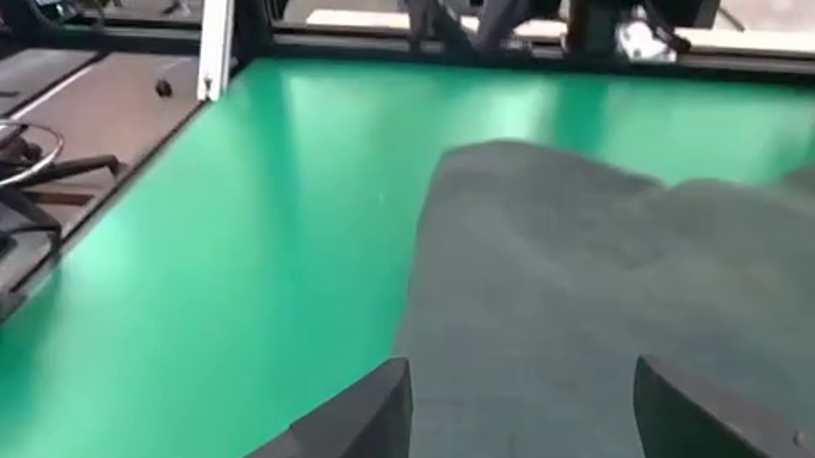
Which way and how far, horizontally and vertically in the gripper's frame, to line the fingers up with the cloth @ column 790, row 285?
Right: 14.6 cm / down: 3.2 cm.
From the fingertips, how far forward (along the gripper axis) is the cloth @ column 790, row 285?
15.7 cm.
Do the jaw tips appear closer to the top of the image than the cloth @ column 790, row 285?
No.
